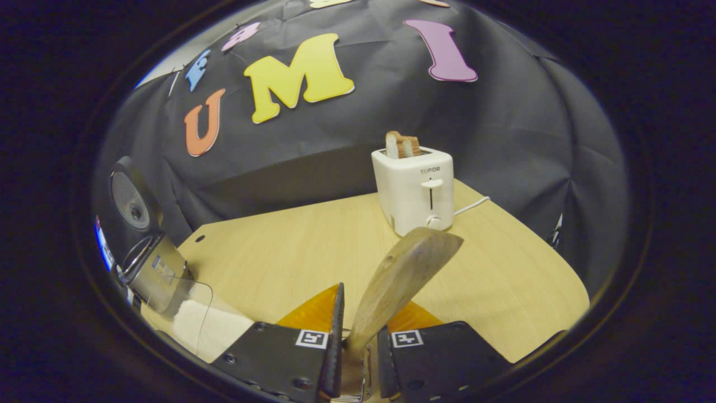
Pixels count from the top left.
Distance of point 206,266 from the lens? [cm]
Approximately 38.7 cm.
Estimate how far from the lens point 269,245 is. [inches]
It's about 16.7 in away.
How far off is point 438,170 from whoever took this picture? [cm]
Maybe 27.7 cm.
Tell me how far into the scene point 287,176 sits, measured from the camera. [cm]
I'd estimate 55.5 cm.
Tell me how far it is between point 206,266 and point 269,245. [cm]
Estimated: 24.1 cm.
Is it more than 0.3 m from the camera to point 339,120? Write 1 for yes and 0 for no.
1
